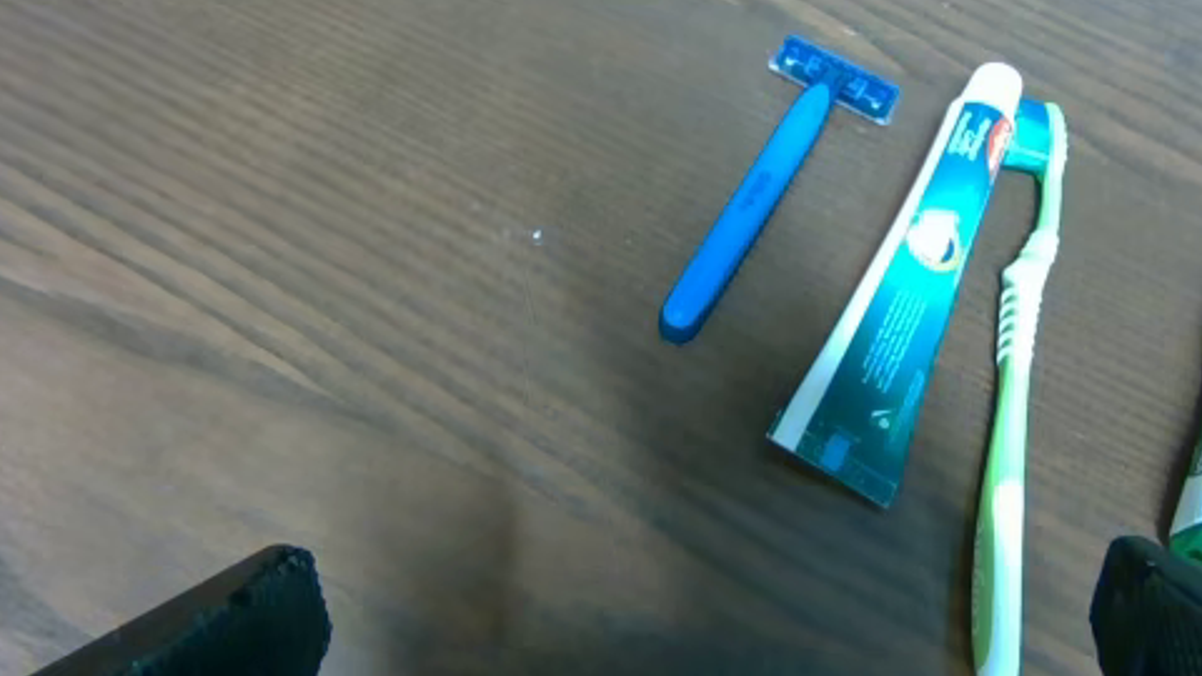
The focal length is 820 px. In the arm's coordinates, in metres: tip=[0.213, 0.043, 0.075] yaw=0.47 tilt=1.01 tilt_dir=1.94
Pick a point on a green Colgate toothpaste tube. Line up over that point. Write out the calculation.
Green Colgate toothpaste tube: pixel (842, 424)
Spot straight below the gripper: (612, 674)
Error right in the picture ≈ 0.052 m
Error up in the picture ≈ 0.056 m
Picture right, in the arm's axes = (cos(yaw), sin(yaw)) = (cos(0.47), sin(0.47)) = (0.892, 0.453)
Picture up, in the arm's axes = (-sin(yaw), cos(yaw)) = (-0.453, 0.892)
Move = error right × picture right + error up × picture up = 0.052 × (0.892, 0.453) + 0.056 × (-0.453, 0.892) = (0.021, 0.074) m
Target = tip + move = (0.213, 0.043) + (0.021, 0.074) = (0.234, 0.117) m
Length of the move = √(0.021² + 0.074²) = 0.077 m
Lined up before moving (within 0.02 m)? 0.077 ≥ 0.02, so no
